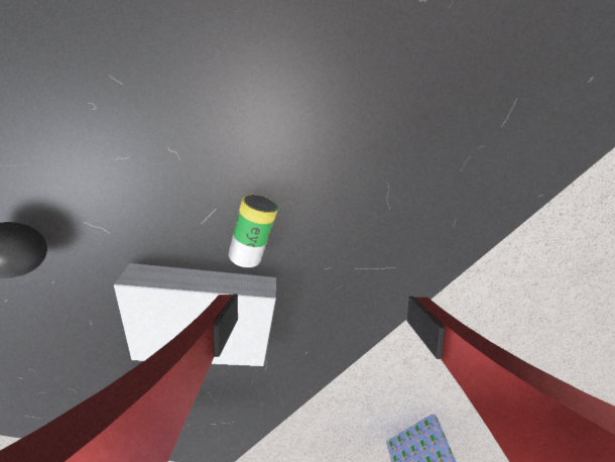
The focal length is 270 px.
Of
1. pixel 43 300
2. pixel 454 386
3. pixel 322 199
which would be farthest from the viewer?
pixel 454 386

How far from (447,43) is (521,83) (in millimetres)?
60

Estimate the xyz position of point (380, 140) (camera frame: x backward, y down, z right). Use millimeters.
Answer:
(-190, -63, 51)

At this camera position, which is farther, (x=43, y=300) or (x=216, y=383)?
(x=216, y=383)

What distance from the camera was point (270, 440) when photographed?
2.226m

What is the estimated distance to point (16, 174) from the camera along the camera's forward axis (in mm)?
184

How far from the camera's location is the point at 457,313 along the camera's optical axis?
1.544 meters

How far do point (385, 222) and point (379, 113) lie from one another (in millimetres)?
86

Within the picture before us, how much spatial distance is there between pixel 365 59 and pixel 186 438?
0.521m

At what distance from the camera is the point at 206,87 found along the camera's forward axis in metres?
0.166

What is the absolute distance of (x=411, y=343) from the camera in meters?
1.664

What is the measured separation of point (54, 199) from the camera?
0.195m

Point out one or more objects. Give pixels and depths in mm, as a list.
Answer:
- battery (252,230): 191 mm
- ball (12,249): 179 mm
- box (182,298): 217 mm

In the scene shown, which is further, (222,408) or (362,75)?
(222,408)

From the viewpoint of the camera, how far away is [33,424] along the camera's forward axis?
0.350 meters

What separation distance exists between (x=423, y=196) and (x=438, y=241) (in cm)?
5.0

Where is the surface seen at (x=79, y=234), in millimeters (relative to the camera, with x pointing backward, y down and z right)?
(-211, 3, -178)

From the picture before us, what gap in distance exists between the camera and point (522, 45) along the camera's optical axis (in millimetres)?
167
